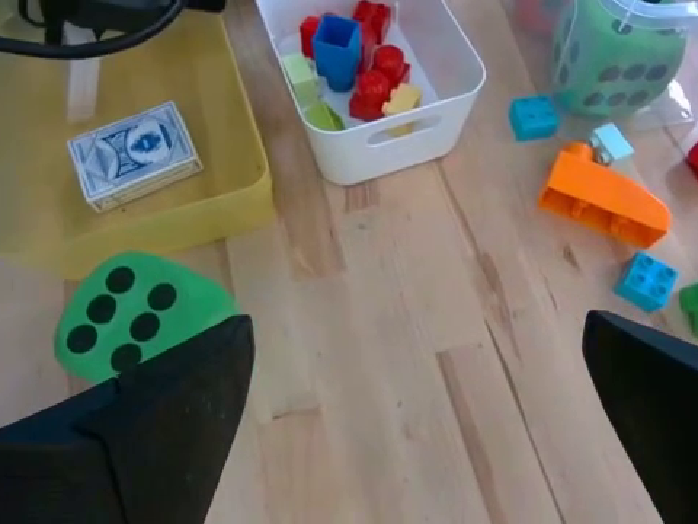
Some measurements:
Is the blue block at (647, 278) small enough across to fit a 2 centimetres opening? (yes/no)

No.

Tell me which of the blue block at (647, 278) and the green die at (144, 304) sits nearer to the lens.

The green die.

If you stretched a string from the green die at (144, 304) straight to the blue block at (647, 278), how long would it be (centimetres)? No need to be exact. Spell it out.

Thirty-four centimetres.

